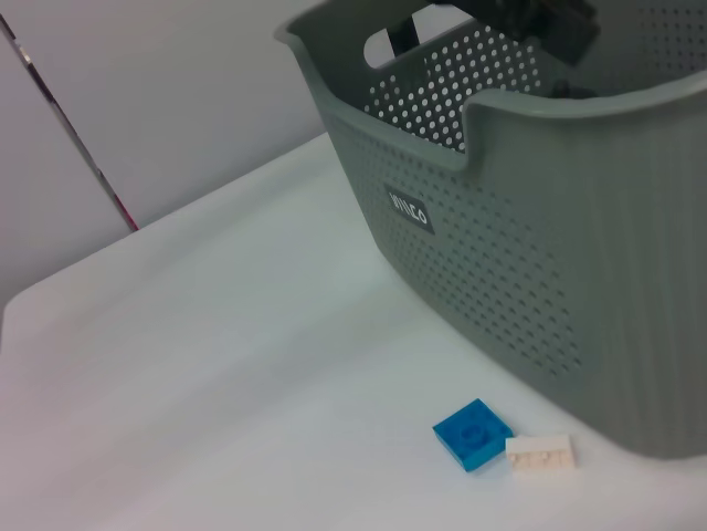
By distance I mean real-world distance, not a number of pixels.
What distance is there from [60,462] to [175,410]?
0.090 metres

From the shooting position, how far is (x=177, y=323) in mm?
581

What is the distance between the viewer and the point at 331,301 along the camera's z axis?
52.4 cm

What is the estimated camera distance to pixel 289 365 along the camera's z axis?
1.569 feet

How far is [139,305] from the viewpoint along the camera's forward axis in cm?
63.2

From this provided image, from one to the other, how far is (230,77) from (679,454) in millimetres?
619

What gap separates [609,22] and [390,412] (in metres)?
0.349

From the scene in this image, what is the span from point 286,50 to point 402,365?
477 millimetres

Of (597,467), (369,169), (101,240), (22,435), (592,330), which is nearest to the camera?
(592,330)

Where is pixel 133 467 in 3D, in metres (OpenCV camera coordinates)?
(-0.152, 0.132, 0.452)

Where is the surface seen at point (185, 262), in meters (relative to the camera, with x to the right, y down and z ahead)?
(-0.175, -0.007, 0.671)

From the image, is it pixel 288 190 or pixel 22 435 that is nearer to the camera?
pixel 22 435

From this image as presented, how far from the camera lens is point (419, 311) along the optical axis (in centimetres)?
47.4

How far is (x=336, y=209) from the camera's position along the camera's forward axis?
64.5 cm

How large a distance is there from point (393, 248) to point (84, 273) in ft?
1.366

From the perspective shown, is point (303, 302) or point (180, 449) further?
point (303, 302)

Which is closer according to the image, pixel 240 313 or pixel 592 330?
pixel 592 330

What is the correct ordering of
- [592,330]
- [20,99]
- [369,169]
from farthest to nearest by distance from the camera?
[20,99] > [369,169] > [592,330]

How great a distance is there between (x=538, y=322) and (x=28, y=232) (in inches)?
24.71

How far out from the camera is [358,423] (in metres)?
0.409

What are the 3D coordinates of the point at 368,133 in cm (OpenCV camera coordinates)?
(0.4, -7.5, 36.9)

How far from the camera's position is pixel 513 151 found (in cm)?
25.0

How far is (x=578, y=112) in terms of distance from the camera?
0.208m
